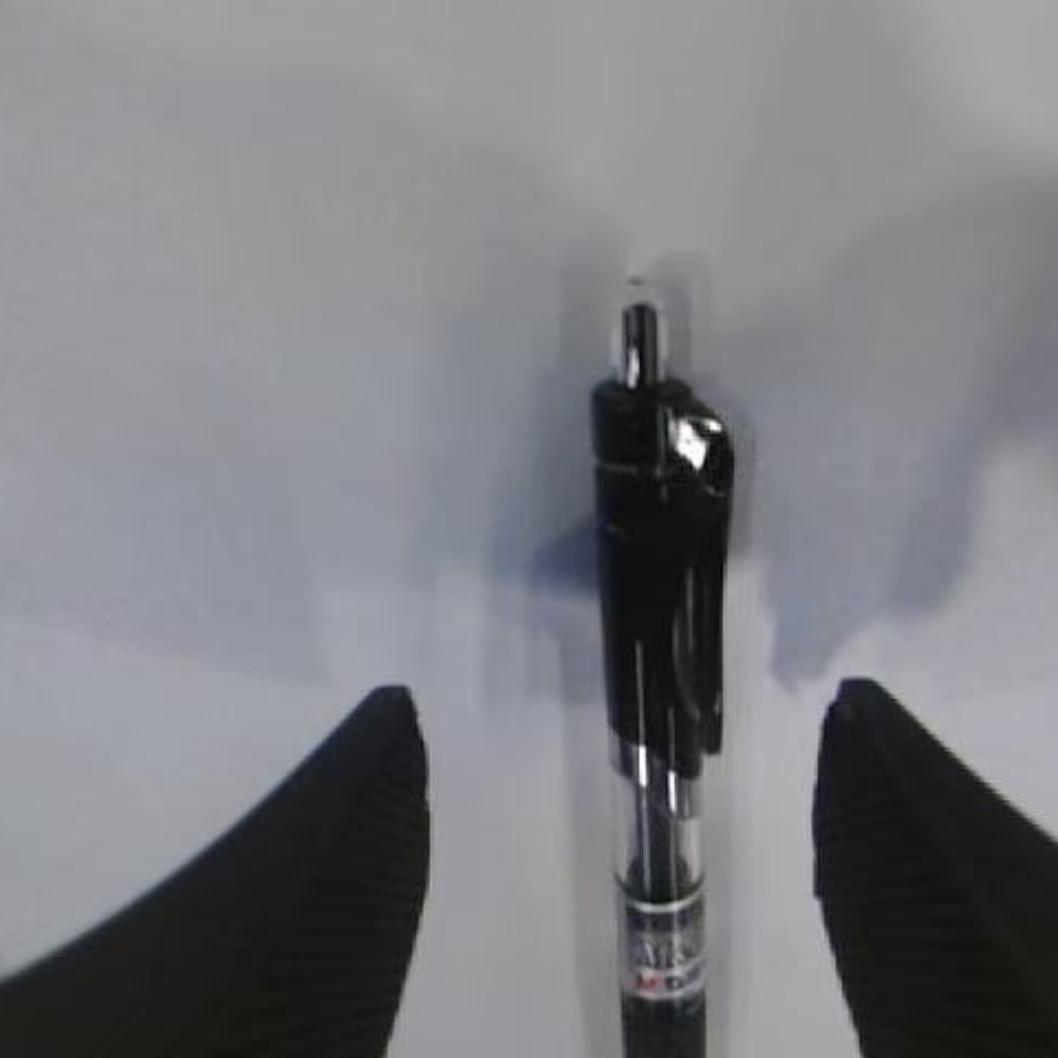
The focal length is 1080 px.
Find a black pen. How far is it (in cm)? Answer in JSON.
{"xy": [662, 662], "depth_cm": 12.6}
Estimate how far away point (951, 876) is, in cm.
8.0
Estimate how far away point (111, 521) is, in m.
0.13
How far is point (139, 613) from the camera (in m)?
0.13
